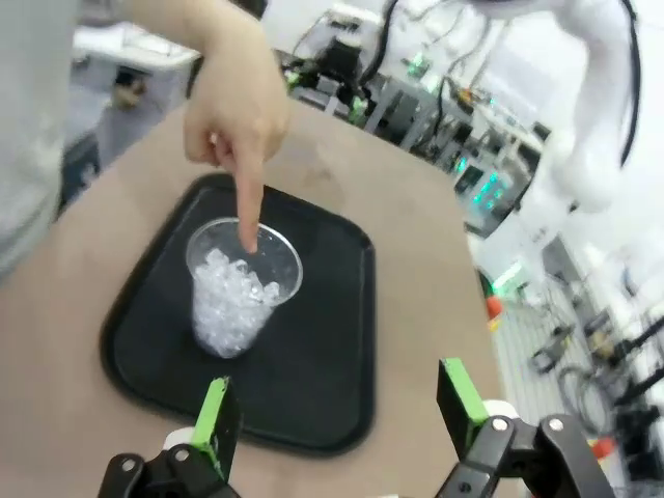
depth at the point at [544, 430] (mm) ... 94
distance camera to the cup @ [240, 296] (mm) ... 272
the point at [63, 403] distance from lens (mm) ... 241
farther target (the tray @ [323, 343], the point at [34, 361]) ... tray @ [323, 343]
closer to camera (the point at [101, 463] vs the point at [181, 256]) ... point at [101, 463]
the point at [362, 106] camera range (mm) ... 483
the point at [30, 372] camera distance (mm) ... 238
